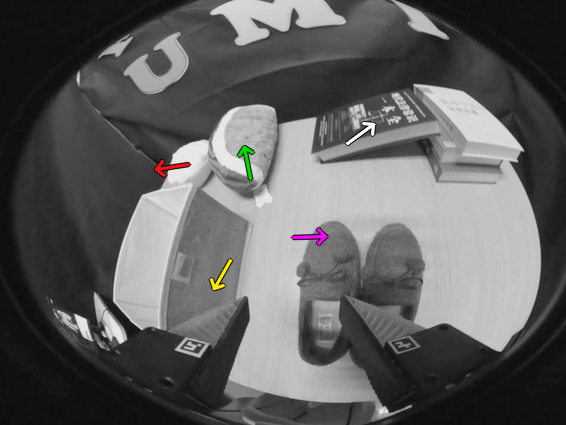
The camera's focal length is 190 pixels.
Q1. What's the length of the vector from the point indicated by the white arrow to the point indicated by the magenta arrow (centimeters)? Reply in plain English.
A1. I get 27.0 cm.

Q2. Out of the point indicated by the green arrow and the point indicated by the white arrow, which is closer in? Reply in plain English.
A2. Going with the point indicated by the white arrow.

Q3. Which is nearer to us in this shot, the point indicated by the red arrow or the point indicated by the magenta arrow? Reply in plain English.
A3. Should be the point indicated by the magenta arrow.

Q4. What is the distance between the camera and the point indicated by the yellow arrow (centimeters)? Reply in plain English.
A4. The depth is 26.8 cm.

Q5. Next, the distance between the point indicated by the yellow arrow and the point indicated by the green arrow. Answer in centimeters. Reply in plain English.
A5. I'd say 30.9 cm.

